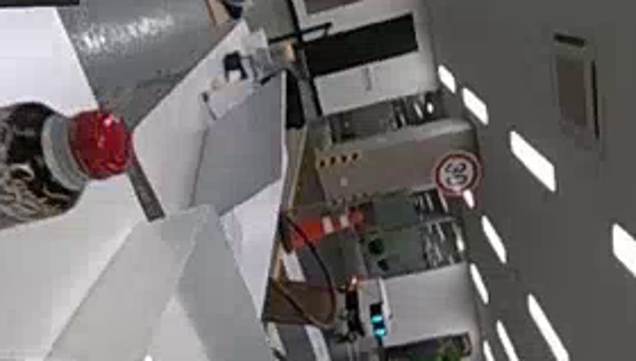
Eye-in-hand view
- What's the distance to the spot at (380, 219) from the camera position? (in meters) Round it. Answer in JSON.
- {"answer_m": 9.33}
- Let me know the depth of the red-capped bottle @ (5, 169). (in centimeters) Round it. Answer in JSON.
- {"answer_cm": 24}
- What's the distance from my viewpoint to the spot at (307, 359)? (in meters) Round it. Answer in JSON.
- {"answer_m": 4.88}
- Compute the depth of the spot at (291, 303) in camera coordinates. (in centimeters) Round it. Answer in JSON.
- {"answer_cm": 205}
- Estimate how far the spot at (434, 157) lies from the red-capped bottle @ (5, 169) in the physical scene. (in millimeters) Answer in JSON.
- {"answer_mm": 7824}
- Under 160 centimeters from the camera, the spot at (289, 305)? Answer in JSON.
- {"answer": false}
